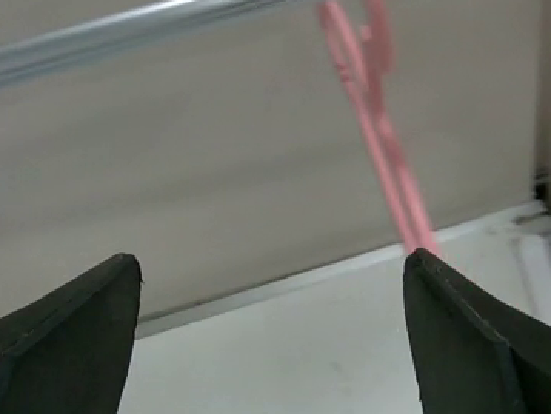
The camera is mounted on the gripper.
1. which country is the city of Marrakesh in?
Marrakesh is in Morocco.
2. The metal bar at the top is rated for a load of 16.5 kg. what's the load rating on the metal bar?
16.5 kg
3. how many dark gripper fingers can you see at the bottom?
Two dark gripper fingers are visible.
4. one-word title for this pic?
Hanger
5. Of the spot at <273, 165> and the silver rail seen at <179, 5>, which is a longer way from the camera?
the spot at <273, 165>
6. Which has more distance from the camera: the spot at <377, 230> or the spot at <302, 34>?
the spot at <377, 230>
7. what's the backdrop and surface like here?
There's a plain grey-beige panel with a white surface below it.
